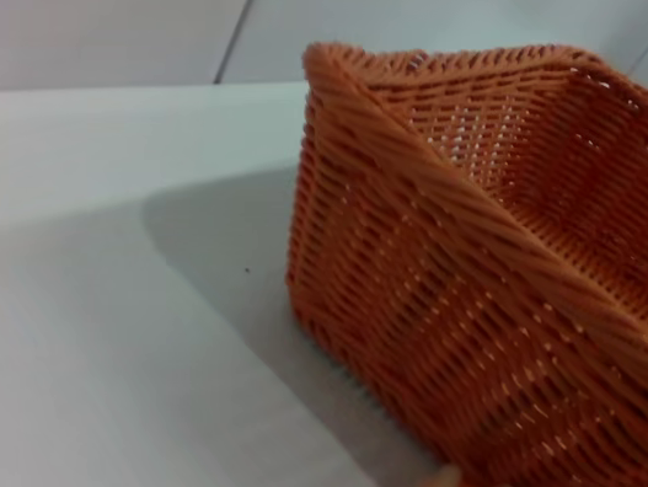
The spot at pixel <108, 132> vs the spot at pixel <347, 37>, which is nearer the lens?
The spot at pixel <108, 132> is closest.
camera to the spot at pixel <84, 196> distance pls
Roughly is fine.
I'd say 30 centimetres.
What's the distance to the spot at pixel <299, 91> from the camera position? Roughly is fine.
47 centimetres from the camera.
